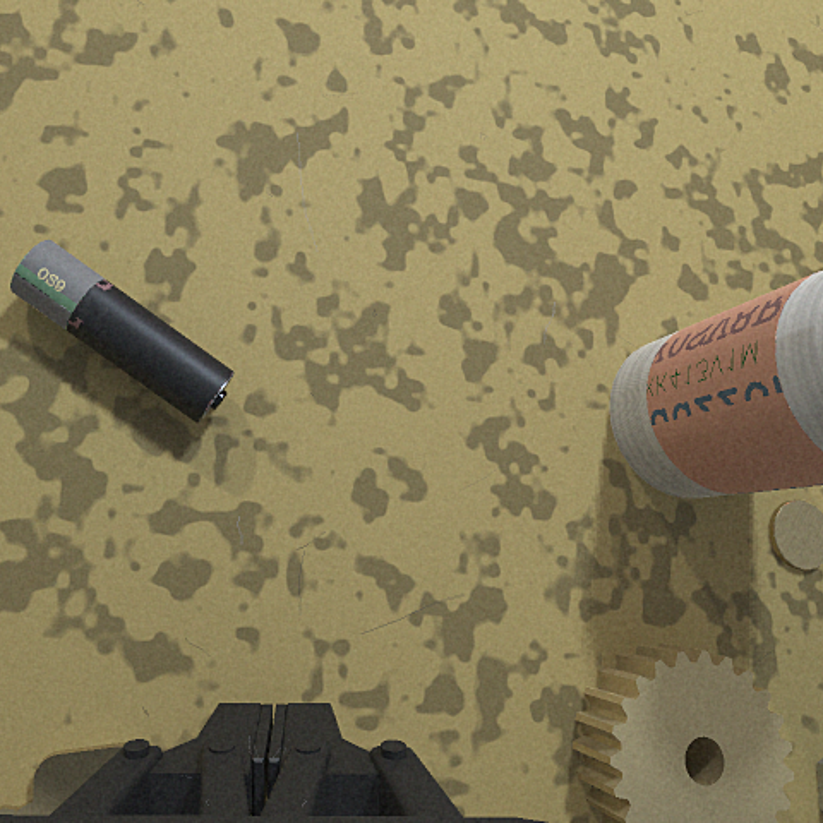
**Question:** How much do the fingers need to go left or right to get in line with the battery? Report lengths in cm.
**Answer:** 3.3 cm to the left

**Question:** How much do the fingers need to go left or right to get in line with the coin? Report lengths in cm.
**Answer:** 13.9 cm to the right

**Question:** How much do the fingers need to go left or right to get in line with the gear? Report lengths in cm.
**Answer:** 8.6 cm to the right

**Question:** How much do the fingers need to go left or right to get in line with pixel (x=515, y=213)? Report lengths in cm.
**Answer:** 6.3 cm to the right

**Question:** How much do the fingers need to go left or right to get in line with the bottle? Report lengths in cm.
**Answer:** 9.8 cm to the right

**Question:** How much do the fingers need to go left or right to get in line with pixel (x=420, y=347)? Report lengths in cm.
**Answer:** 3.5 cm to the right

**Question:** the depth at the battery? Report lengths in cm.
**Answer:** about 15.5 cm

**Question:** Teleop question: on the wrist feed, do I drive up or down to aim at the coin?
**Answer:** up

